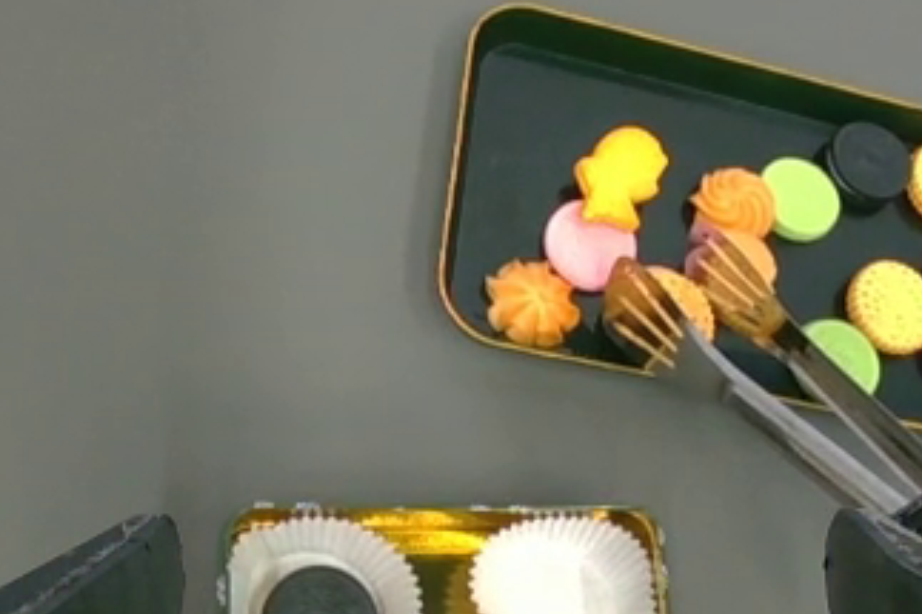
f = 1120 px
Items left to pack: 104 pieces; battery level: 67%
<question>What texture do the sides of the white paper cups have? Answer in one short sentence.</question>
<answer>The sides of the white paper cups are pleated with many thin folds.</answer>
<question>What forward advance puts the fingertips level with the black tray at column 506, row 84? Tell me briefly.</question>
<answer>39.4 cm forward.</answer>
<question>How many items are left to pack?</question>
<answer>104 pieces</answer>
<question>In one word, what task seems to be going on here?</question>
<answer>Sorting</answer>
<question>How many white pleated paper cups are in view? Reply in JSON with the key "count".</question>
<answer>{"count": 2}</answer>
